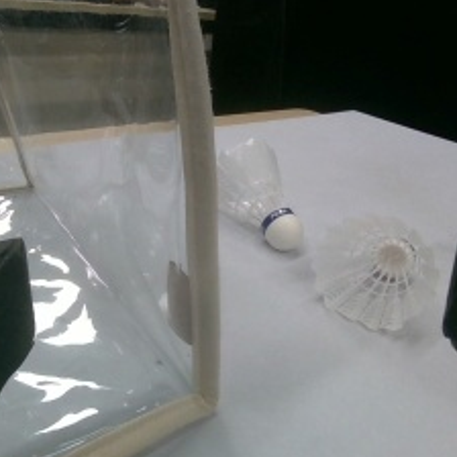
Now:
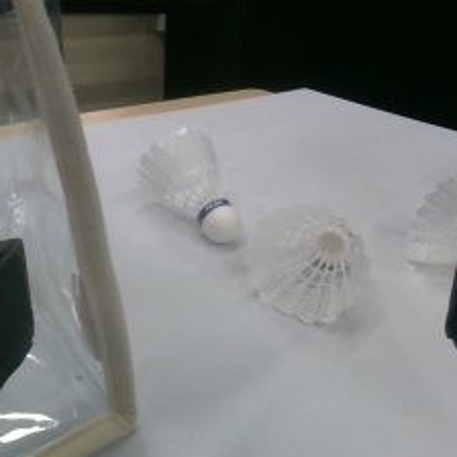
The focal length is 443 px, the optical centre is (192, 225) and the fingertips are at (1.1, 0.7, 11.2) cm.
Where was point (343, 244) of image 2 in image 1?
[405, 258]
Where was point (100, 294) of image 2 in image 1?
[202, 279]
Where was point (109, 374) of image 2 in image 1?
[197, 357]
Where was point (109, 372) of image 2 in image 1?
[198, 355]
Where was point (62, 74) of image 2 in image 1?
[205, 74]
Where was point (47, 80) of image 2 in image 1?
[190, 79]
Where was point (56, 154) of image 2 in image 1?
[183, 145]
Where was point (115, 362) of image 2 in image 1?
[205, 345]
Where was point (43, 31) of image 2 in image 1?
[196, 36]
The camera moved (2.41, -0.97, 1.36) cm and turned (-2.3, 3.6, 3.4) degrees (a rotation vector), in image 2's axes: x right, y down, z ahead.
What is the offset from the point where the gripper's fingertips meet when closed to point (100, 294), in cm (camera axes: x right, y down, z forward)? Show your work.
Same point in image 1: (202, 279)
Lens distortion: small
With the camera's turn undone = (202, 279) rotated by (2.3, -3.6, -3.4) degrees = (177, 261)
Disparity in x = 177 - 100 = 77 px
Pixels from centre = 177 - 192 = -15 px
Depth = (focal length × move right - pixels from centre × move ahead) / disparity = (443 × 2.41 - (-15) × 1.36) / 77 = (1067.63 - (-20.4)) / 77 = 1088.03 / 77 = 14.1 cm
Right of the camera = (x - centre x) × depth / focal length = (100 - 192) × 14.1 / 443 = -2.9 cm
Down from the camera = (y - centre y) × depth / focal length = (294 - 225) × 14.1 / 443 = 2.2 cm
From the fingertips = (right, down, depth) - fingertips = (-2.9, 2.2, 14.1) - (1.1, 0.7, 11.2) = (-4.0, 1.5, 2.9) cm
If I closed now, would that point be between the fingertips? no
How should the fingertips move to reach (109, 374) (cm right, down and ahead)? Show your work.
Same point in image 1: (197, 357)
Lens distortion: small
With the camera's turn undone = (197, 357) rotated by (2.3, -3.6, -3.4) degrees = (176, 338)
Disparity in x = 176 - 109 = 67 px
Pixels from centre = 176 - 192 = -16 px
Depth = (focal length × move right - pixels from centre × move ahead) / disparity = (443 × 2.41 - (-16) × 1.36) / 67 = (1067.63 - (-21.76)) / 67 = 1089.39 / 67 = 16.3 cm
Right of the camera = (x - centre x) × depth / focal length = (109 - 192) × 16.3 / 443 = -3.1 cm
Down from the camera = (y - centre y) × depth / focal length = (374 - 225) × 16.3 / 443 = 5.5 cm
From the fingertips = (right, down, depth) - fingertips = (-3.1, 5.5, 16.3) - (1.1, 0.7, 11.2) = (-4.2, 4.8, 5.1) cm
If I closed now, would that point be between the fingertips? no
